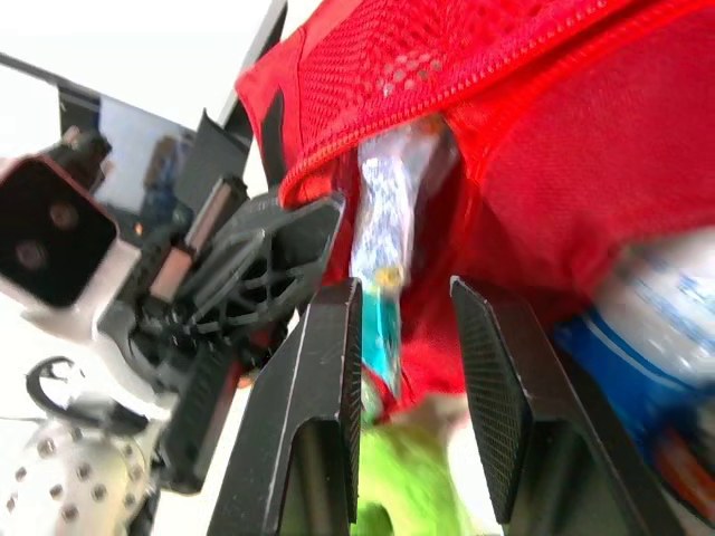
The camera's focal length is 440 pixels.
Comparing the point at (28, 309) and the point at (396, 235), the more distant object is the point at (28, 309).
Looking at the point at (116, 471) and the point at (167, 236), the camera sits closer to the point at (167, 236).
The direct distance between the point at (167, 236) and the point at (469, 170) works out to 10.3 cm.
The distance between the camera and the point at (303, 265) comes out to 12.1 cm.
